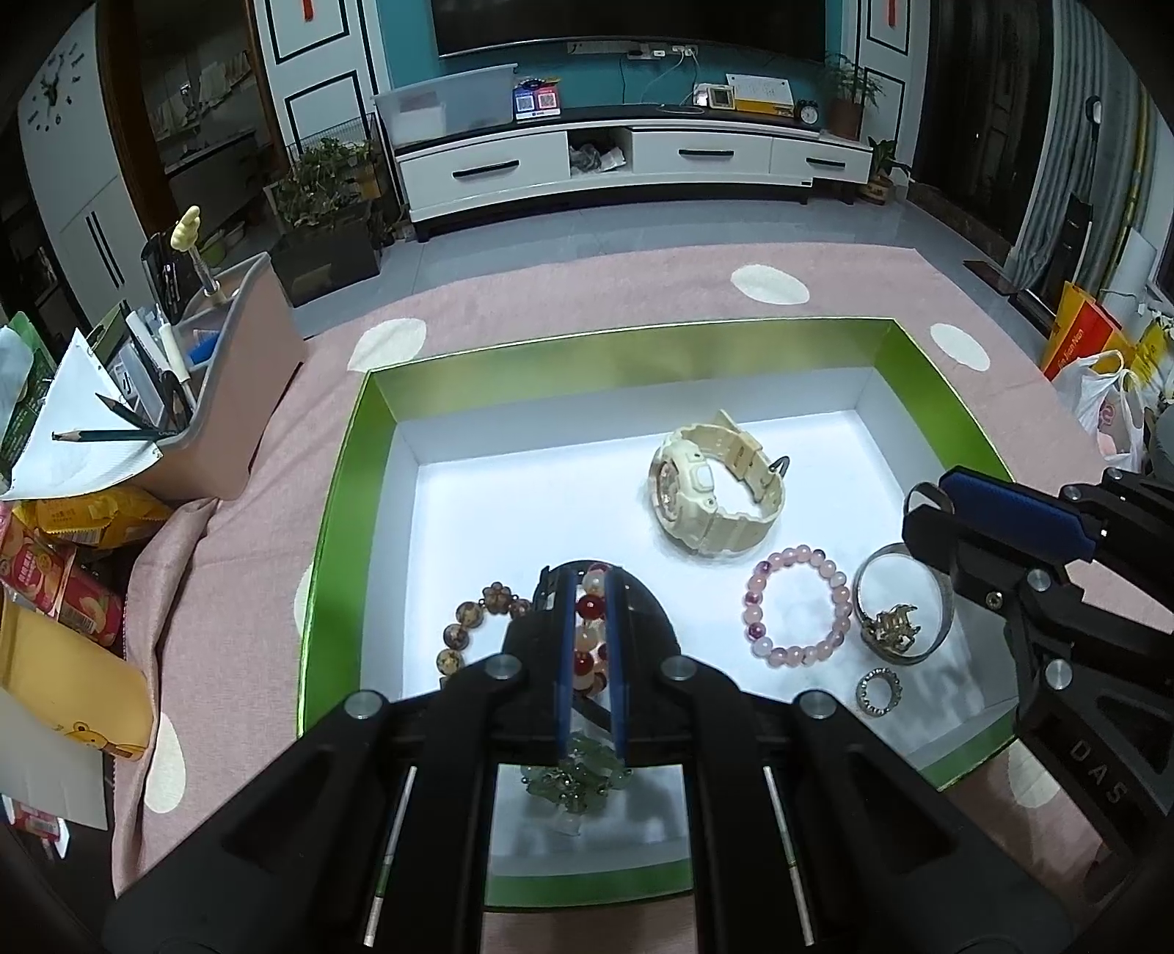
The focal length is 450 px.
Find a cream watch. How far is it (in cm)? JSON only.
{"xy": [687, 508], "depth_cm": 18.0}
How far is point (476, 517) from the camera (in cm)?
22.1
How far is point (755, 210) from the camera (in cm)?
154.8
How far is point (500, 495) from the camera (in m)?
0.229
